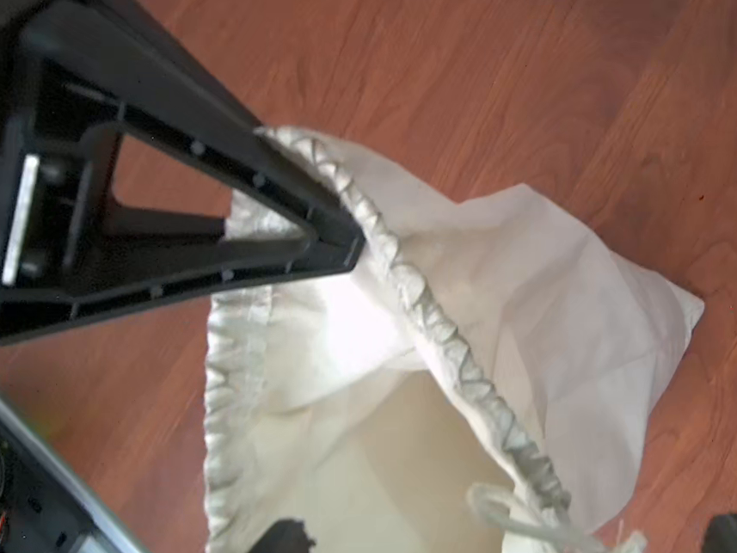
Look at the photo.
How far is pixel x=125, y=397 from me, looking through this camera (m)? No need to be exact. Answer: Approx. 0.52 m
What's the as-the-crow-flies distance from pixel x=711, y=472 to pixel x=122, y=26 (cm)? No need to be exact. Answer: Approx. 38 cm
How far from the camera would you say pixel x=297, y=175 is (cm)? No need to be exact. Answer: Approx. 14 cm
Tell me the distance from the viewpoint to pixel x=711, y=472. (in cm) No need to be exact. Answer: Approx. 34 cm
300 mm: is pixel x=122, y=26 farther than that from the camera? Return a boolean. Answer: False
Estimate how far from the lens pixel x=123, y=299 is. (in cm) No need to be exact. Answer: Approx. 15 cm
